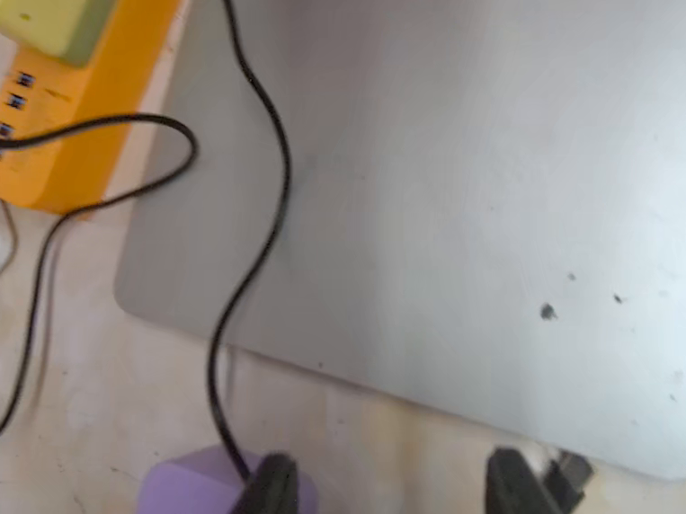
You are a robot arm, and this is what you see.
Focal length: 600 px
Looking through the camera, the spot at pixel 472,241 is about 0.196 m away.
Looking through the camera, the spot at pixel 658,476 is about 0.171 m away.
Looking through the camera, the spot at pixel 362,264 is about 0.211 m away.
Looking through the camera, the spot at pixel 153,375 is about 0.255 m away.
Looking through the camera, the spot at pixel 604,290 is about 0.179 m away.
